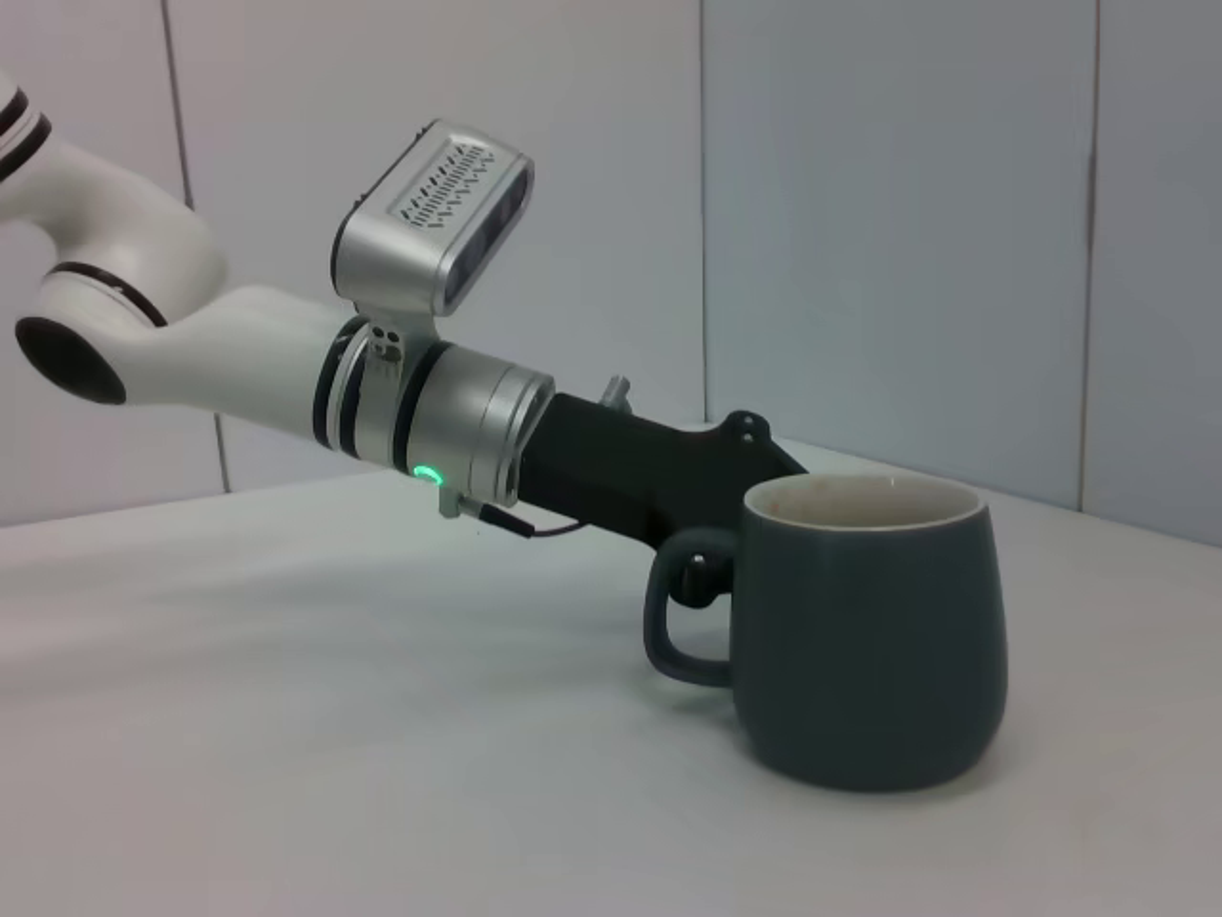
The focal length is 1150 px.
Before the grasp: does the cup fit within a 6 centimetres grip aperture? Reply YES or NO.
NO
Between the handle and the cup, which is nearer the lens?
The cup
